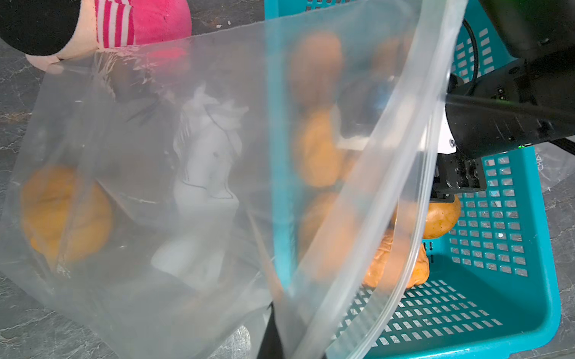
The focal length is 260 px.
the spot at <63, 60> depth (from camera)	280 millimetres
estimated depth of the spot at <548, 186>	370 millimetres
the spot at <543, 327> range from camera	228 millimetres
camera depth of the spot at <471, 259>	302 millimetres
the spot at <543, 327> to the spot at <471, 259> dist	82 millimetres
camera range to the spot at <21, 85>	288 millimetres
